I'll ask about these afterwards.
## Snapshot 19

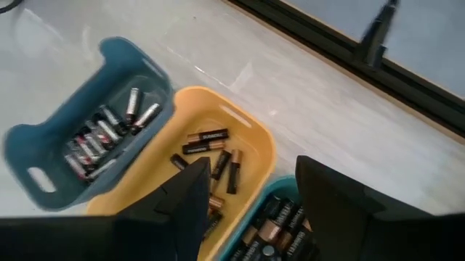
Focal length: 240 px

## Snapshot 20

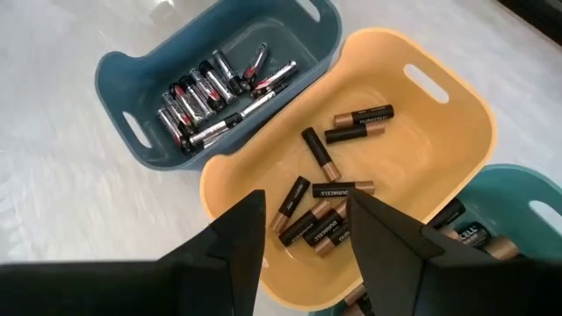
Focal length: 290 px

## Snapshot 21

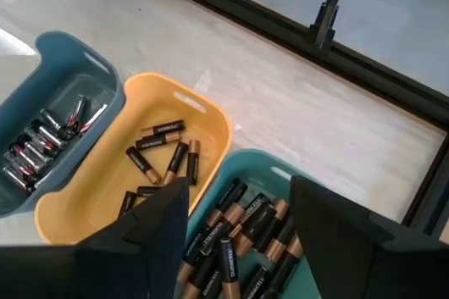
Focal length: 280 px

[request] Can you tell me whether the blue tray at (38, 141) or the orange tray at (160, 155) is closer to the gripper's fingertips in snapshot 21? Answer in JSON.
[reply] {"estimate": "orange tray"}
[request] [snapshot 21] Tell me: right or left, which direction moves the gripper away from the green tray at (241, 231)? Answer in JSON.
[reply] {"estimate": "left"}
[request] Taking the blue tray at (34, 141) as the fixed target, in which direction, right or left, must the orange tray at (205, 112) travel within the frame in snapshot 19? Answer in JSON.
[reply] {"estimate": "left"}
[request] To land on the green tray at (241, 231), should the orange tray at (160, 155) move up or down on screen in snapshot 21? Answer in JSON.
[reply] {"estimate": "down"}
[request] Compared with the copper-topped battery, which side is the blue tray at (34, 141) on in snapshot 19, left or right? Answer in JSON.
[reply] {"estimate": "left"}
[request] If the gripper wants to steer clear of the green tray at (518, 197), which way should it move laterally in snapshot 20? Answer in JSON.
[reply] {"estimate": "left"}
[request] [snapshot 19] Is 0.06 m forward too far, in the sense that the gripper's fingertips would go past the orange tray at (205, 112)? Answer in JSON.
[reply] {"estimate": false}
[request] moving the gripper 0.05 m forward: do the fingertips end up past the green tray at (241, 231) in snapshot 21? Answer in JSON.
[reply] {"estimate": false}
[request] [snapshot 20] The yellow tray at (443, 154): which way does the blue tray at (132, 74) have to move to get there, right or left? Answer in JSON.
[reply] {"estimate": "right"}
